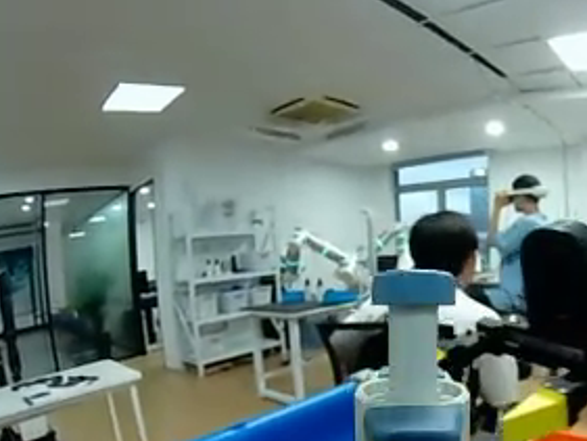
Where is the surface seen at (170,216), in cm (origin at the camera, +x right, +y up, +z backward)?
(-134.6, 10.3, -475.1)

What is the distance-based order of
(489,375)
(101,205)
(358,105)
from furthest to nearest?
(101,205)
(358,105)
(489,375)

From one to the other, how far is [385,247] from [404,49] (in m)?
1.72

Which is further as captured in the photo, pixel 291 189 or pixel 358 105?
pixel 291 189

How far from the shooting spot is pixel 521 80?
3.36 metres

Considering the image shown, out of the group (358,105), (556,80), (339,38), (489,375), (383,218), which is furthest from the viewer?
(383,218)

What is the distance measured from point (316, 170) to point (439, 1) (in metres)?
3.85

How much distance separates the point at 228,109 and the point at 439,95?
1979 mm

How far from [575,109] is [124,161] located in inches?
206.93

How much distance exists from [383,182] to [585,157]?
3075 millimetres

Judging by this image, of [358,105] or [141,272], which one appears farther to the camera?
[141,272]

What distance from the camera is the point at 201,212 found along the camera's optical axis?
16.204 feet

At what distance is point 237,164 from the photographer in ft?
17.42

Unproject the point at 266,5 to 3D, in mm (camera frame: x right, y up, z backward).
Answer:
(-234, 1299, -2447)

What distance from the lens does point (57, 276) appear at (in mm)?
5163

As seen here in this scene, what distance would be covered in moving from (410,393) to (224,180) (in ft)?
17.06

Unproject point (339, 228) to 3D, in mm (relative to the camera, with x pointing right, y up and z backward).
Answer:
(638, -120, -6196)

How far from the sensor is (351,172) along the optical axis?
256.83 inches

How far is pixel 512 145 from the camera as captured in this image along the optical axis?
201.07 inches

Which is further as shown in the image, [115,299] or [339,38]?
[115,299]

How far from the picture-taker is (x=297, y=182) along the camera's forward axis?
584.5cm

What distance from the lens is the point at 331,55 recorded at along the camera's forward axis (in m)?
3.17

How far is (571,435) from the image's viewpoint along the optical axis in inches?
20.47
